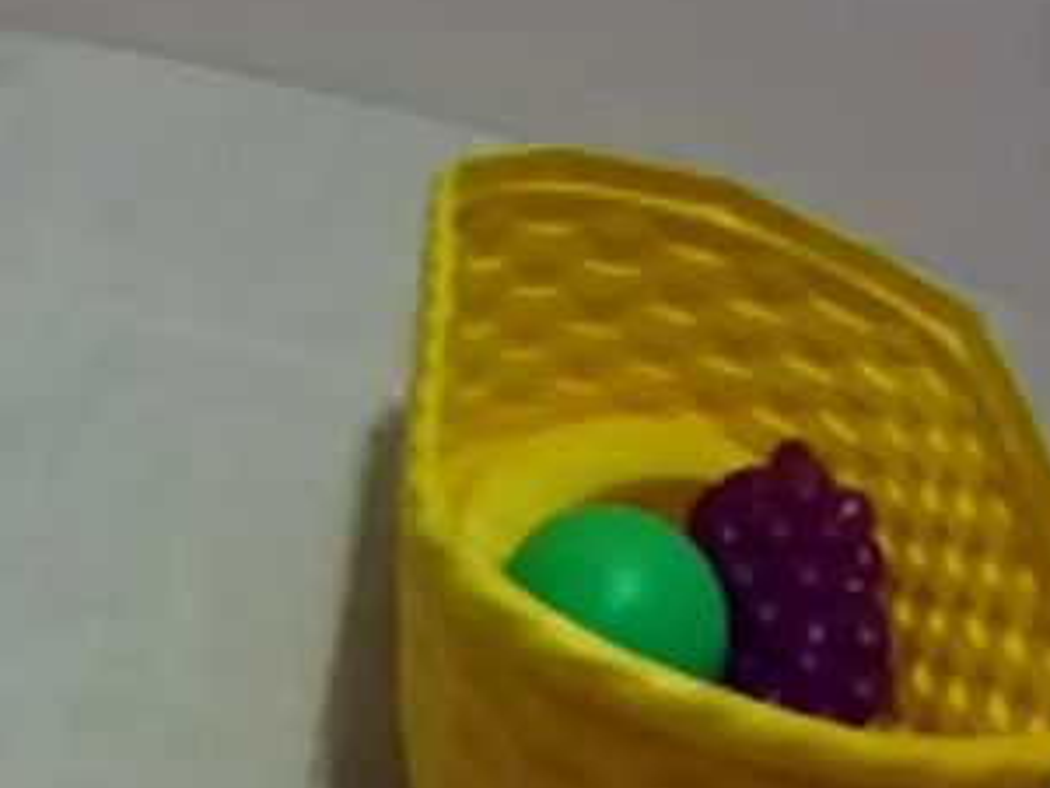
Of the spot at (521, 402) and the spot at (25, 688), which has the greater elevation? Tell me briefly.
It's the spot at (521, 402).

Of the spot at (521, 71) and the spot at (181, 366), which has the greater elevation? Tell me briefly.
The spot at (521, 71) is higher.

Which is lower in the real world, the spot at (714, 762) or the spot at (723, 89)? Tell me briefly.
The spot at (723, 89) is lower.

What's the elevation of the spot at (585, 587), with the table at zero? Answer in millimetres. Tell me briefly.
Its height is 50 mm.

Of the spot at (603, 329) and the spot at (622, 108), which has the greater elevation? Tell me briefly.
The spot at (603, 329) is higher.

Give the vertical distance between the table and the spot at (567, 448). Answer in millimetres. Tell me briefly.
It's 34 mm up.

